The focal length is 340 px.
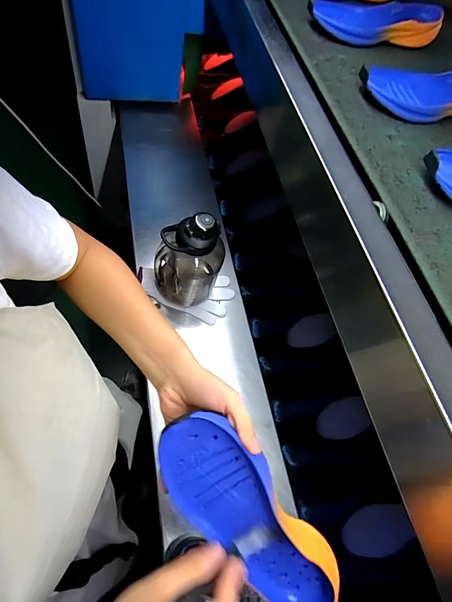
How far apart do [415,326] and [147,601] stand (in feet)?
1.03

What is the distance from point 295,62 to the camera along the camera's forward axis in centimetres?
53.7

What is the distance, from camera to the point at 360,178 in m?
0.44

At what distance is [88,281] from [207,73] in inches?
51.79

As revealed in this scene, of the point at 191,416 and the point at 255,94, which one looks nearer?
the point at 191,416

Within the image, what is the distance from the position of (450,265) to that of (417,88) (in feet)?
1.13

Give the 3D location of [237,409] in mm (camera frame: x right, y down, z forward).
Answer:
(9, 100, 319)

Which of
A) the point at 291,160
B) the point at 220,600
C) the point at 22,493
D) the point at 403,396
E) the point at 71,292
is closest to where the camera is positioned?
the point at 22,493

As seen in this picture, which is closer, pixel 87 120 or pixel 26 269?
pixel 26 269

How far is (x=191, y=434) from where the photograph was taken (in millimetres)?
314

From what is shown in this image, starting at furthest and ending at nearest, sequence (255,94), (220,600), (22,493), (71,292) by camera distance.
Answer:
(255,94), (71,292), (220,600), (22,493)

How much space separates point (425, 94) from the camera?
1.856ft

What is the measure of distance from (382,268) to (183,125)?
922 millimetres

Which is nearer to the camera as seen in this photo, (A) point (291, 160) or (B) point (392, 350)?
(B) point (392, 350)

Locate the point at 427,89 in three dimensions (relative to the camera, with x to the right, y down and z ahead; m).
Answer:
(0.315, -0.334, 0.562)

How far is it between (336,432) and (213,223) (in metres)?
0.49

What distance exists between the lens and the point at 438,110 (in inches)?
20.73

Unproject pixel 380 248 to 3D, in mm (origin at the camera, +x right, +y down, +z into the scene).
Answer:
(163, -57, 380)

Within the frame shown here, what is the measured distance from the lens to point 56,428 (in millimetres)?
259

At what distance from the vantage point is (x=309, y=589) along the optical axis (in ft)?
1.19

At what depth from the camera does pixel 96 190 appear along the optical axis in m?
1.26

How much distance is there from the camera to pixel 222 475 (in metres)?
0.33

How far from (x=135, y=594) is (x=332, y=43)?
796 mm
